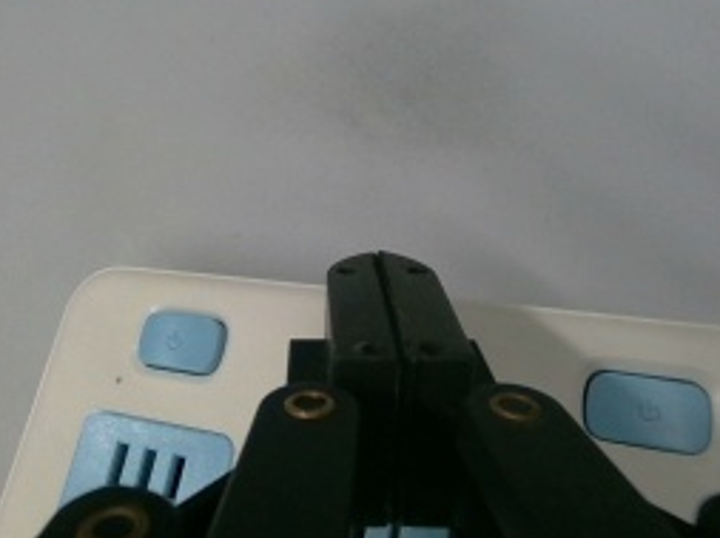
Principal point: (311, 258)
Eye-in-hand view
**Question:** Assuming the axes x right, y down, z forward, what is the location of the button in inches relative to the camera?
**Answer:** (-1.0, 0.7, 4.9)

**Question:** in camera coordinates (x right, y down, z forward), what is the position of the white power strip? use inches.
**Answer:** (-1.4, 0.6, 5.1)

